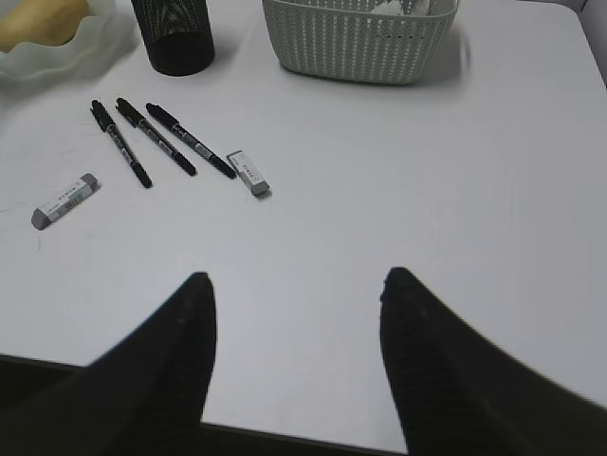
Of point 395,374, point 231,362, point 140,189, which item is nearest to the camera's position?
point 395,374

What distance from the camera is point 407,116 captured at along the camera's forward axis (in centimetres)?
47.6

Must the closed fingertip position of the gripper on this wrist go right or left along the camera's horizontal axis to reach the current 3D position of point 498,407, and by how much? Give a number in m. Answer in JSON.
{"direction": "right", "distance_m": 0.028}

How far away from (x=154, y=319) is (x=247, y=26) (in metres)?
0.534

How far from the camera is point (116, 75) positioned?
50.9cm

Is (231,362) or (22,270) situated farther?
(22,270)

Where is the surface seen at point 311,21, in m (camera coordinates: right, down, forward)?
(0.006, -0.182, 0.448)

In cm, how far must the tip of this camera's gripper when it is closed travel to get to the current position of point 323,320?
23.0

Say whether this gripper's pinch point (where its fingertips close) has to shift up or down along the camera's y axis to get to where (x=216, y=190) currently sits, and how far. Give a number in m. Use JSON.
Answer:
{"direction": "up", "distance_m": 0.044}

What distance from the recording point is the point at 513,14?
1.917ft

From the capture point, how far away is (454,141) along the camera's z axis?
455mm

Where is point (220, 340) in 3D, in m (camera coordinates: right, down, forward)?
(-0.061, 0.093, 0.335)

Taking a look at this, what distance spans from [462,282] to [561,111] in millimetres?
240

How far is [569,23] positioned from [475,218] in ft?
1.131

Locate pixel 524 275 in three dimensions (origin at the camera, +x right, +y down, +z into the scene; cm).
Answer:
(17.2, 5.0, 36.8)

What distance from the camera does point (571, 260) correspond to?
0.376m

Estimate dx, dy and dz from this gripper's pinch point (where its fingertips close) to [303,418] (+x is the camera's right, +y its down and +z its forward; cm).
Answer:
(-0.1, 11.0, 18.4)

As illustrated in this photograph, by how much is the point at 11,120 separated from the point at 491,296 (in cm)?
47.4

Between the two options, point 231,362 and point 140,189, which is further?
point 140,189

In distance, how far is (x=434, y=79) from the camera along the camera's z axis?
1.677 ft

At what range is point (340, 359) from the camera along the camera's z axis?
327mm

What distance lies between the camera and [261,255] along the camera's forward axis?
378mm

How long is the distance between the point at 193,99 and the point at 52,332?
0.261 metres

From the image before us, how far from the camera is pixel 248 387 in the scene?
316 millimetres

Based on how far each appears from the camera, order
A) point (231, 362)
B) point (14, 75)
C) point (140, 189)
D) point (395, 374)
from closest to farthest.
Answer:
1. point (395, 374)
2. point (231, 362)
3. point (140, 189)
4. point (14, 75)

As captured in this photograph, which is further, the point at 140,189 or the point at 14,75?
the point at 14,75

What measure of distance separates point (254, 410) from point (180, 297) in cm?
23.6
